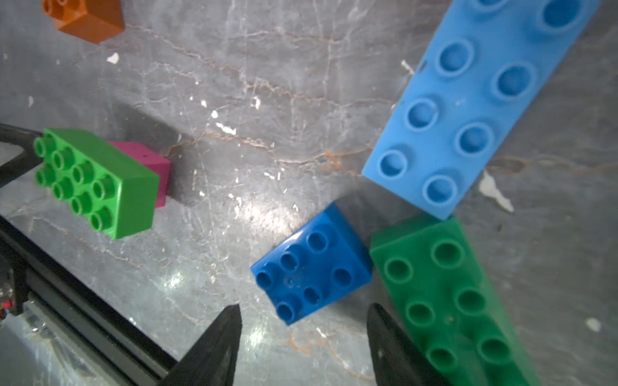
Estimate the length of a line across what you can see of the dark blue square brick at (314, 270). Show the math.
Actual size ≈ 3.2 cm
Edge pixels: (291, 236), (335, 300)
Apparent size = √((335 − 291)² + (300 − 236)²) = 78 px
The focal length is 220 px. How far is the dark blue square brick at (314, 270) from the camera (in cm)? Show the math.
Depth = focal length × actual size ÷ apparent size = 220 × 3.2 ÷ 78 = 9.0 cm
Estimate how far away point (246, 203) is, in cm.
12.3
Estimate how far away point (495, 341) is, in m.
0.070
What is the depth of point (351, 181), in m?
0.100
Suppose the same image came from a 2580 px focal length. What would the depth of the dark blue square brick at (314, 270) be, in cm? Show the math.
Depth = focal length × actual size ÷ apparent size = 2580 × 3.2 ÷ 78 = 105.8 cm
